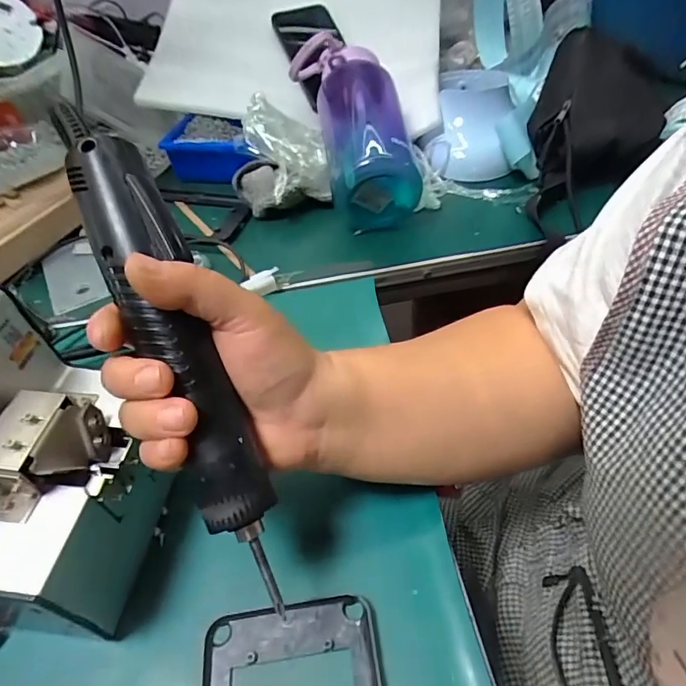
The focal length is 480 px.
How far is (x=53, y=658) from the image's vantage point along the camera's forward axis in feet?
0.846

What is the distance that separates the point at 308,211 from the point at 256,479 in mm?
377

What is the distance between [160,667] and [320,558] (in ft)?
0.319

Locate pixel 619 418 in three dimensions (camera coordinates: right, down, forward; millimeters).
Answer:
(139, 38, 243)

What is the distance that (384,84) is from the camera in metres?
0.548

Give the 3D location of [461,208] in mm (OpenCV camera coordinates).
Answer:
(127, -144, 517)

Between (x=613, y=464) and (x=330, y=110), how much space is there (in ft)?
1.527

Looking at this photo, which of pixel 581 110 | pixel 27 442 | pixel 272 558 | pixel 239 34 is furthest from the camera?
pixel 239 34

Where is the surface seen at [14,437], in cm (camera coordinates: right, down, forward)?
(-15.5, 4.5, 22.7)

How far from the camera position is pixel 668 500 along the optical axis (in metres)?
0.206

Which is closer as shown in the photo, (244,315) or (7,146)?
(244,315)

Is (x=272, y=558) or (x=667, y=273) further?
(x=272, y=558)

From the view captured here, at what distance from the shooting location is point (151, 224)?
22.3 cm

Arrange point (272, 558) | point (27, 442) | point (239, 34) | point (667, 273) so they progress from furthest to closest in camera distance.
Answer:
point (239, 34)
point (272, 558)
point (27, 442)
point (667, 273)

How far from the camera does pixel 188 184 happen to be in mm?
592

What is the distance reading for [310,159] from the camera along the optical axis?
511mm

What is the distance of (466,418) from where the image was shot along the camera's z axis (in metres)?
0.262

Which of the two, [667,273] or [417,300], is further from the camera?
[417,300]

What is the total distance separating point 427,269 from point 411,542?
0.863ft

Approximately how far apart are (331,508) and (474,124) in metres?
0.438

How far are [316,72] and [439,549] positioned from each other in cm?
50.0

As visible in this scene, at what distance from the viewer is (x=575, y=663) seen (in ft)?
0.909

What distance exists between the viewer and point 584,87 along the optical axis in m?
0.476
